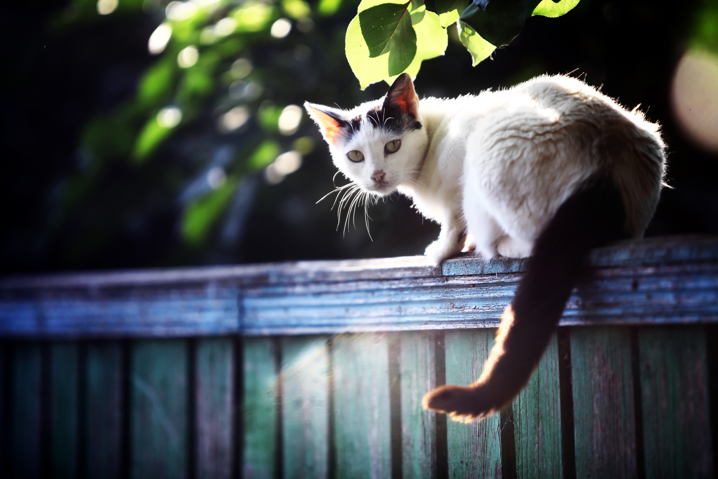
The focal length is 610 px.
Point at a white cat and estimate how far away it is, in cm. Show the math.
Pixel: (508, 194)
Edges: (393, 85), (580, 263)
Size in the image = sqrt((580 - 393)^2 + (263 - 85)^2) = 258 px
Physical size: about 32.0 cm
Distance = focal length * physical size / size in the image = 610 * 32.0 / 258 = 75.7 cm
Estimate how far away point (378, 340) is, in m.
0.917
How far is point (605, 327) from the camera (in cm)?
71.6
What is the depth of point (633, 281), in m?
0.676
